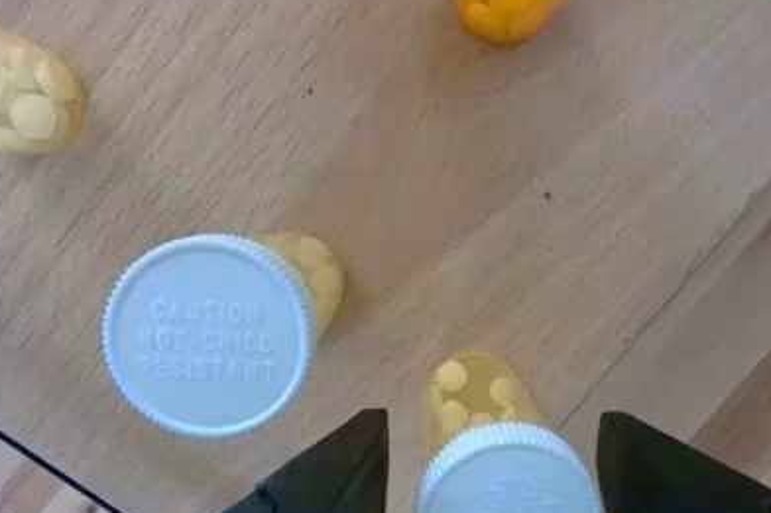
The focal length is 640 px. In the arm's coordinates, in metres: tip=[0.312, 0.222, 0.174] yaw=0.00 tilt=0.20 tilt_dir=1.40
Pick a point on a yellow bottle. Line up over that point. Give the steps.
Yellow bottle: at (490, 488)
Going straight down, the gripper lands at: (505, 442)
Offset right in the picture ≈ -0.005 m
Offset up in the picture ≈ 0.002 m
Picture right, in the arm's axes = (cos(yaw), sin(yaw)) = (cos(0.00), sin(0.00)) = (1.000, 0.000)
Picture up, in the arm's axes = (-sin(yaw), cos(yaw)) = (0.000, 1.000)
Move = offset right * picture right + offset up * picture up = -0.005 * (1.000, 0.000) + 0.002 * (0.000, 1.000) = (-0.005, 0.002) m
New position = tip + move = (0.312, 0.222) + (-0.005, 0.002) = (0.307, 0.224) m
Length of the move = sqrt((-0.005)^2 + 0.002^2) = 0.005 m
Lined up before moving (within 0.02 m)? 0.005 < 0.02, so yes
